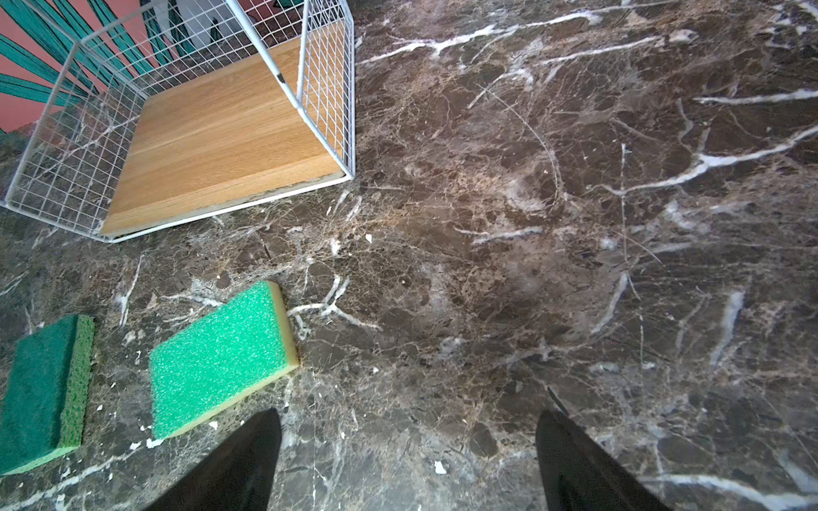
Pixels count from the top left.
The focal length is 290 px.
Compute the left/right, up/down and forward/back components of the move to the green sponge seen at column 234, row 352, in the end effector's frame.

Left: 12.8 cm, down: 6.6 cm, forward: 10.7 cm.

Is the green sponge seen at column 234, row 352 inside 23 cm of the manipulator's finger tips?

Yes.

